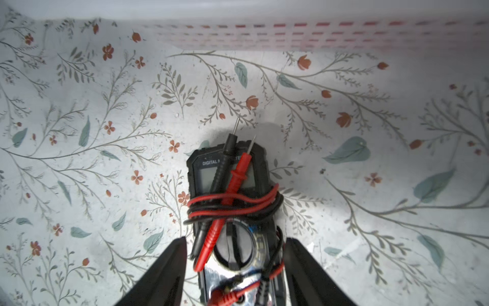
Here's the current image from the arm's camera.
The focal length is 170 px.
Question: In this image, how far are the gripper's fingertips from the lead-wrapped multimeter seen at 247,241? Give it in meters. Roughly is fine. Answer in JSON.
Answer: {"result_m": 0.04}

